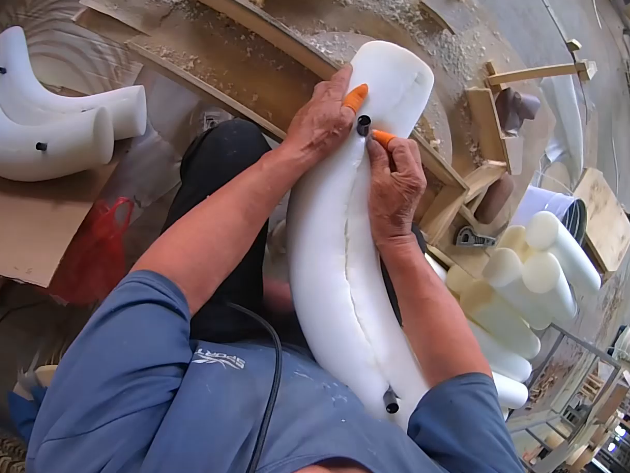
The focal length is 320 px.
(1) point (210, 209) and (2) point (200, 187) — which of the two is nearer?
(1) point (210, 209)

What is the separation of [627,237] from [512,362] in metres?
1.521

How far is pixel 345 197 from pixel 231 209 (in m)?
0.140

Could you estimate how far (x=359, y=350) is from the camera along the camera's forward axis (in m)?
0.377

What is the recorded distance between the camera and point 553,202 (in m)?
0.981

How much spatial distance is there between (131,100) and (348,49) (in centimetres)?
50.2

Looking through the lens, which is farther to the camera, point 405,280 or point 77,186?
point 77,186

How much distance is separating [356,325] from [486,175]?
1.641 ft

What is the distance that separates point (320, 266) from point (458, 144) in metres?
0.491

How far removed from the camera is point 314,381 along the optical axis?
0.327 metres

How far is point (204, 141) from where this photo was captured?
38.7cm

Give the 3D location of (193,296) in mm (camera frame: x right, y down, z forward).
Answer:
(-130, 61, 316)

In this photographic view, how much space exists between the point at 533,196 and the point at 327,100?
108.7 cm

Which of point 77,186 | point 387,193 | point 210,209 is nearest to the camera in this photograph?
point 210,209

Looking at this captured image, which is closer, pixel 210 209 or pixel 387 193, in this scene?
pixel 210 209

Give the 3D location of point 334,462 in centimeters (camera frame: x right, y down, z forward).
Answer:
(1.2, 17.2, 19.7)

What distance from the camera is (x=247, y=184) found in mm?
334

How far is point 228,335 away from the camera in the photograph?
0.373 m

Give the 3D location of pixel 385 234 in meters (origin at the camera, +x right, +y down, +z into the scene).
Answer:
(0.087, -0.003, 0.386)

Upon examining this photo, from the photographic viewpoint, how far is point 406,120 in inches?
16.27

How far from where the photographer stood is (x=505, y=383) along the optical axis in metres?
1.035

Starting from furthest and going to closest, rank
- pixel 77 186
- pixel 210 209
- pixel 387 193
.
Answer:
pixel 77 186
pixel 387 193
pixel 210 209

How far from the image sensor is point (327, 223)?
386 millimetres
